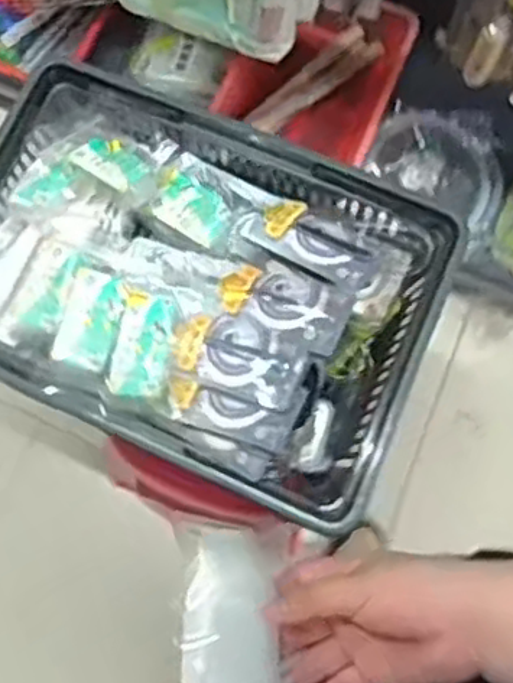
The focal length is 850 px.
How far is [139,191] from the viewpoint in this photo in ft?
2.659

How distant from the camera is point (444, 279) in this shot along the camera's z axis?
78.7 cm

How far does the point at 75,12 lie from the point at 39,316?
79.7 cm

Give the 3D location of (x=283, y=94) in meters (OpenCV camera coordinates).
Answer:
(0.047, -0.423, 1.414)

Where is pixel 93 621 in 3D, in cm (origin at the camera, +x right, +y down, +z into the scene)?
(-27.8, 46.4, 151.7)

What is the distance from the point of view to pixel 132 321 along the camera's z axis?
77.5 centimetres

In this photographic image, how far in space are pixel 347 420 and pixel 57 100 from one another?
0.436m

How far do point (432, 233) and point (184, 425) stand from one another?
0.295m

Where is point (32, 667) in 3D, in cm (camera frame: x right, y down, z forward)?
(-37.5, 53.3, 150.3)

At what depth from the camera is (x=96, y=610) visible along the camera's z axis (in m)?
1.522

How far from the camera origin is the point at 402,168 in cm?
135.0

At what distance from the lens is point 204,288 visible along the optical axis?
0.792m

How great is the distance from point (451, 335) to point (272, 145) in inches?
28.12

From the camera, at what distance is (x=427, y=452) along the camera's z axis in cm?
151.9

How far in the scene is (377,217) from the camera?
2.802ft

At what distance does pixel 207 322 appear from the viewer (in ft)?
2.540

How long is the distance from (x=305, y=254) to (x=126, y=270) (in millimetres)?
171
